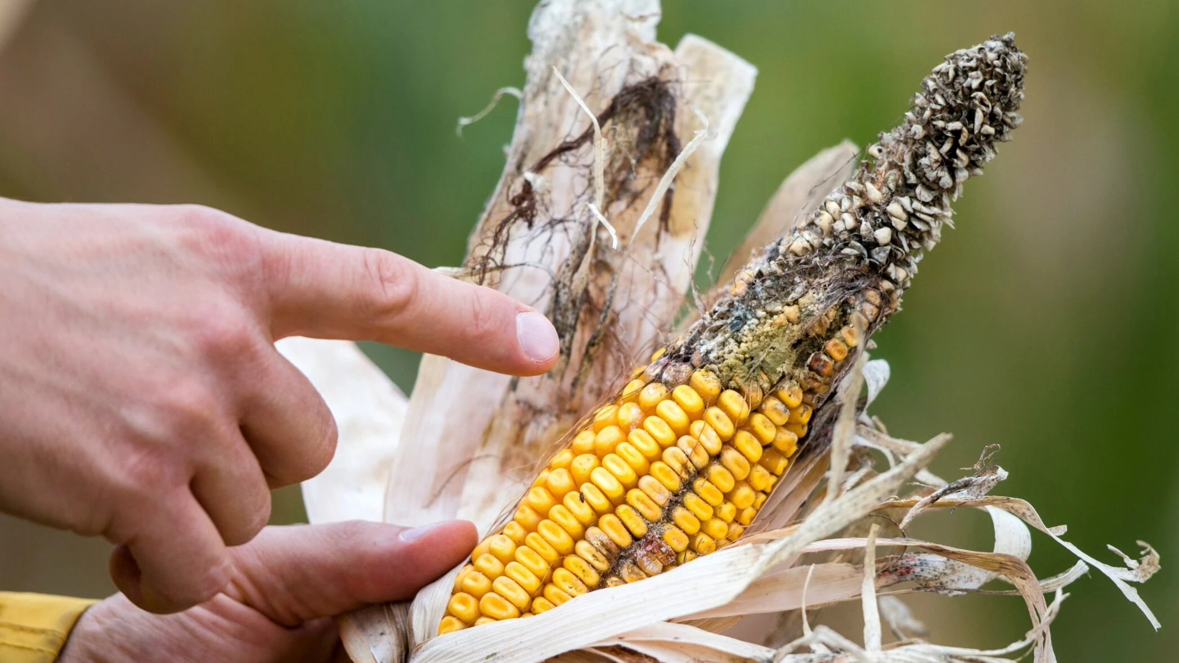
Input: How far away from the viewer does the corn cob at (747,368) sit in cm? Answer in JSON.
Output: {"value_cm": 21.5}
